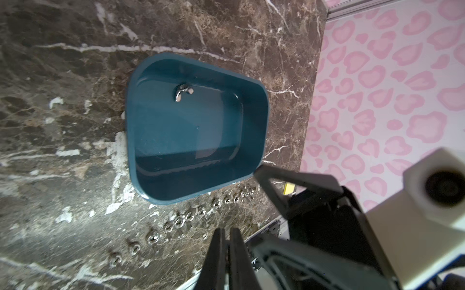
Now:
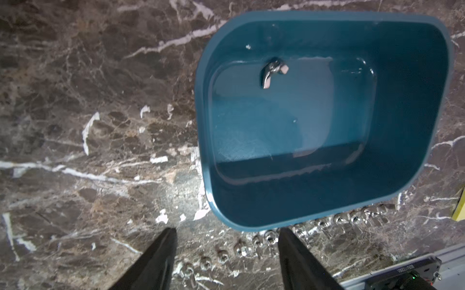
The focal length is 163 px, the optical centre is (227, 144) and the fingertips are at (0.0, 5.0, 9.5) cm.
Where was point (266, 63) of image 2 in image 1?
[178, 83]
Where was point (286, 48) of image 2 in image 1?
[192, 77]
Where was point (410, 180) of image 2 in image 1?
[257, 166]
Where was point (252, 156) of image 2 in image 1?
[166, 152]
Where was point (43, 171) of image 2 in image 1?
out of view
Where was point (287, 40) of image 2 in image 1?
[193, 74]
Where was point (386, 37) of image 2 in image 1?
[244, 86]
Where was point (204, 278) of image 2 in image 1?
[112, 276]
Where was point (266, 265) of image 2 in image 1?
[175, 248]
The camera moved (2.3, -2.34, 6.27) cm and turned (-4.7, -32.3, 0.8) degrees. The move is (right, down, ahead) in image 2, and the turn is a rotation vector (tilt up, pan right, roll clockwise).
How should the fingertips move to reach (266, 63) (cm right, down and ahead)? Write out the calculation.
Match in image 1: (178, 83)
Lens distortion: small
Without the rotation = (178, 83) rotated by (4.7, 32.3, -0.8) degrees = (271, 68)
Shift in x = 271 − 266 = 5 px, too small to triangulate
Depth by eye ≈ 17.6 cm
Right of the camera ≈ 4.2 cm
Down from the camera ≈ -8.3 cm
From the fingertips = (right, down, depth) − fingertips = (4.2, -8.3, 17.6) − (0.0, 5.0, 9.5) = (4.2, -13.3, 8.1) cm
Would the fingertips close on that exact spot? no
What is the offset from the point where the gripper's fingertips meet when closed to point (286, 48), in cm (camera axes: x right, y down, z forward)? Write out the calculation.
Match in image 1: (192, 77)
Lens distortion: small
Without the rotation = (192, 77) rotated by (4.7, 32.3, -0.8) degrees = (286, 57)
Shift in y = 57 − 48 = 9 px, too small to triangulate
Depth by eye ≈ 16.6 cm
Right of the camera ≈ 6.1 cm
Down from the camera ≈ -9.3 cm
From the fingertips = (right, down, depth) − fingertips = (6.1, -9.3, 16.6) − (0.0, 5.0, 9.5) = (6.1, -14.3, 7.1) cm
Would the fingertips close on that exact spot? no
